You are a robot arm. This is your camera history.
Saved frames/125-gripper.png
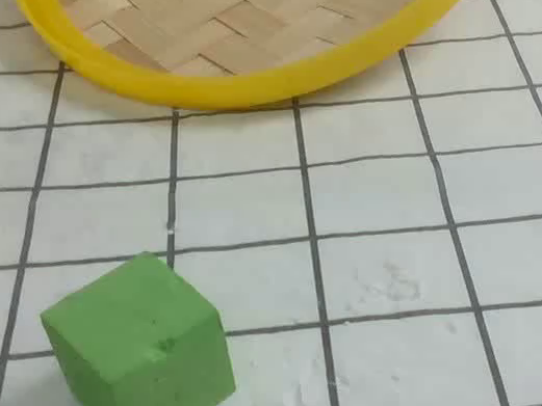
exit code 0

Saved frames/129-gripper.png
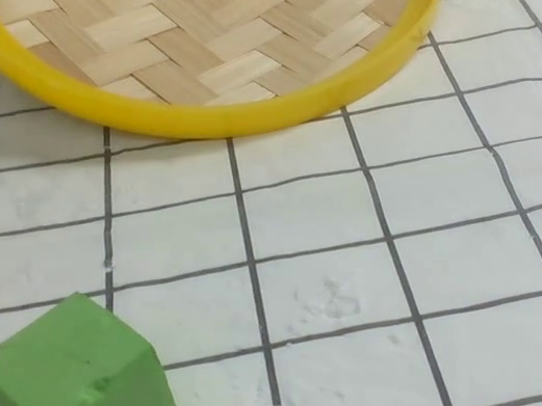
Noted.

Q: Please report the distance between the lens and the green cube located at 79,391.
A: 8.9 inches
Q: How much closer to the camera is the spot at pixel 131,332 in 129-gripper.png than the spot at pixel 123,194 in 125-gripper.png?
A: 3.6 inches
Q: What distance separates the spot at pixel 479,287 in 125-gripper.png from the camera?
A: 11.2 inches
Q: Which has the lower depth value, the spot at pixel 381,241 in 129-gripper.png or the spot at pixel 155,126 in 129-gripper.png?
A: the spot at pixel 381,241 in 129-gripper.png
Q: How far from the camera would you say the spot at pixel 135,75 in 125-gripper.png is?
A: 14.6 inches
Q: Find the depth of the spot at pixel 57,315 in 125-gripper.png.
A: 9.4 inches
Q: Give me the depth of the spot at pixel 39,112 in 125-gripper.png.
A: 14.8 inches
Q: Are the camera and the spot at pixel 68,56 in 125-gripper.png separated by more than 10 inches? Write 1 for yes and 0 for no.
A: 1
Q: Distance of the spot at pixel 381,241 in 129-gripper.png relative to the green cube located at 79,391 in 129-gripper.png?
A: 4.8 inches
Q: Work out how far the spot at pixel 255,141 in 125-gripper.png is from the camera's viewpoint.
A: 13.8 inches
